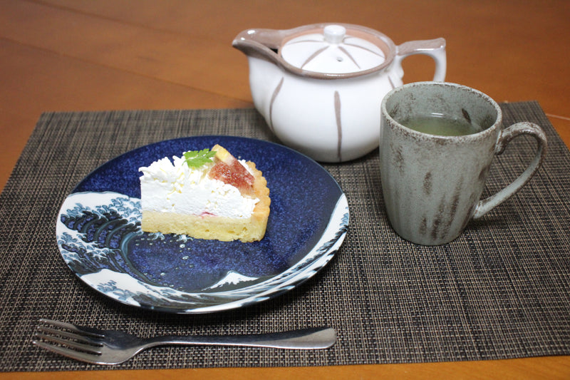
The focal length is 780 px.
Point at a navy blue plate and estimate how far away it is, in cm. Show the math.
Position in the image: (197, 260)
Edges: (58, 245), (347, 222)
Size in pixels = sqrt((347 - 58)**2 + (245 - 222)**2) = 290 px
True size ~ 19.8 cm
Depth = focal length * true size / size in pixels = 780 * 19.8 / 290 = 53.3 cm
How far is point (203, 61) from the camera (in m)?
0.788
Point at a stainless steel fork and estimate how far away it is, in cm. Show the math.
Position in the image: (132, 344)
Edges: (32, 342), (335, 340)
Size in pixels = sqrt((335 - 32)**2 + (342 - 340)**2) = 303 px
True size ~ 18.4 cm
Depth = focal length * true size / size in pixels = 780 * 18.4 / 303 = 47.4 cm
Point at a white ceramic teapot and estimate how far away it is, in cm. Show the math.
Position in the image: (328, 83)
Edges: (251, 90), (444, 75)
Size in pixels = sqrt((444 - 251)**2 + (90 - 75)**2) = 194 px
True size ~ 14.6 cm
Depth = focal length * true size / size in pixels = 780 * 14.6 / 194 = 58.7 cm
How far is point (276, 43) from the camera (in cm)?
60.8
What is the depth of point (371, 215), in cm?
57.1
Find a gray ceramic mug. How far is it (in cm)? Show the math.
Position in the image: (442, 160)
Edges: (410, 240), (474, 90)
Size in pixels = sqrt((474 - 410)**2 + (240 - 90)**2) = 163 px
True size ~ 10.7 cm
Depth = focal length * true size / size in pixels = 780 * 10.7 / 163 = 51.2 cm
